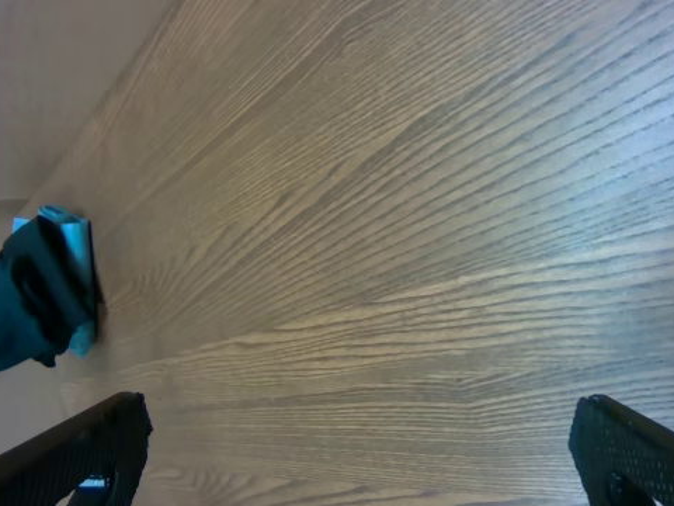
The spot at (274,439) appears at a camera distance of 506 millimeters.
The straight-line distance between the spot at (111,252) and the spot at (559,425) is 657 millimeters.
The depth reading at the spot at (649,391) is 255 millimeters.
